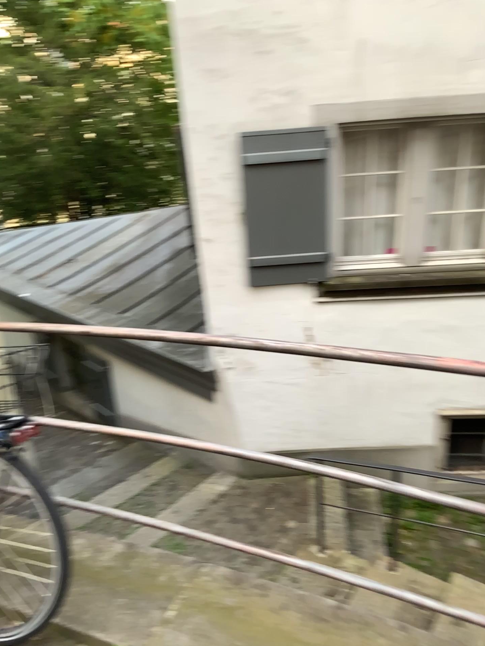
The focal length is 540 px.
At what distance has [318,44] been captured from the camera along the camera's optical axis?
3789 millimetres

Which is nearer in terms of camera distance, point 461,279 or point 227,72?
point 227,72

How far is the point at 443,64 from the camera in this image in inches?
151

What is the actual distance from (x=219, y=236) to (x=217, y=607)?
3045 millimetres

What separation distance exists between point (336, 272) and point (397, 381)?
1.08 metres

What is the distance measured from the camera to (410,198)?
4.36 m

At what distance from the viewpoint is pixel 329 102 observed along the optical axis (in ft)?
12.9

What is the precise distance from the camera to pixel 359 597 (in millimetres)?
1585

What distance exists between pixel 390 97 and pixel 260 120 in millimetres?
948

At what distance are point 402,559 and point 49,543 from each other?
2.72 metres

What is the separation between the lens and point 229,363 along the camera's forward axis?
483 cm

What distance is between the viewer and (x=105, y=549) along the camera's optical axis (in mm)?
2020

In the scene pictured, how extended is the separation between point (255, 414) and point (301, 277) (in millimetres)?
1370

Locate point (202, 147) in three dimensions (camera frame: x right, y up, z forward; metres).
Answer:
(-0.30, 1.32, 4.05)

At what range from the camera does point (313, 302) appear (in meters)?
4.53

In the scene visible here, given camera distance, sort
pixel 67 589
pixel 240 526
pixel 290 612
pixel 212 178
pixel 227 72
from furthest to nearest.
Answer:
pixel 240 526
pixel 212 178
pixel 227 72
pixel 67 589
pixel 290 612

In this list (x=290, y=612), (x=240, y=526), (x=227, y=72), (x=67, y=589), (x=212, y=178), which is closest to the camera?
(x=290, y=612)

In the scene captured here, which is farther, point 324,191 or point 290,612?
point 324,191

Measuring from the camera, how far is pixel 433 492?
3.80 feet

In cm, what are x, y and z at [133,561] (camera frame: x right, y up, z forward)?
(-39, -86, 194)

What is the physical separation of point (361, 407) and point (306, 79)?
9.02 ft

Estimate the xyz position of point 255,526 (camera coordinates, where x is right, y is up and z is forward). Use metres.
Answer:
(0.11, -1.68, 4.45)
